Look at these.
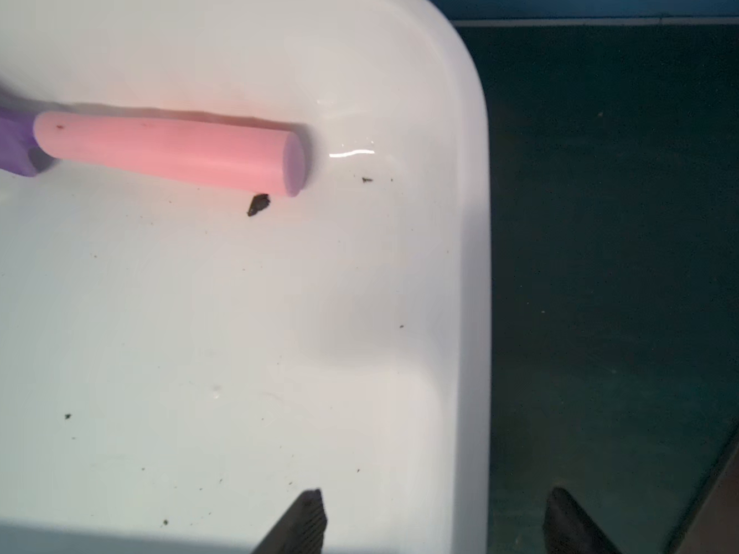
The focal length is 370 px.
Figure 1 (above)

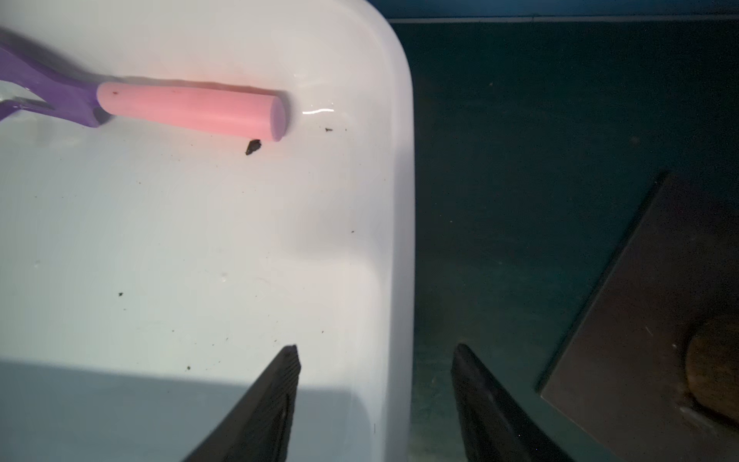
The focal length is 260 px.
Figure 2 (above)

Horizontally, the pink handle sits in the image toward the left.
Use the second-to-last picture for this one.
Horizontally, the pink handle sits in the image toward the left.
